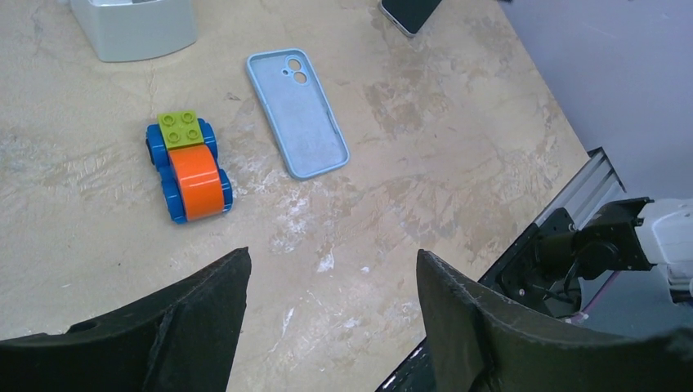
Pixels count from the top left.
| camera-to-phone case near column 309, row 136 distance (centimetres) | 40.2 |
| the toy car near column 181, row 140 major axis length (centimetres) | 9.5 |
